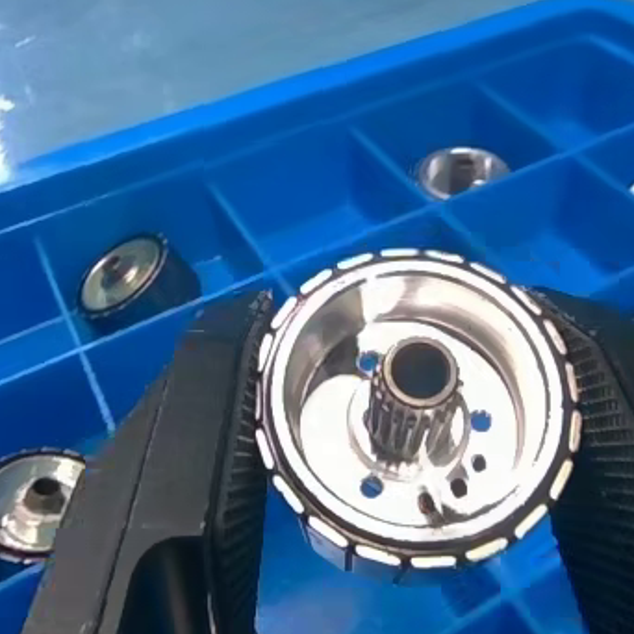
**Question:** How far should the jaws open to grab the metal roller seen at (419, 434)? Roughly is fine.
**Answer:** 3 cm.

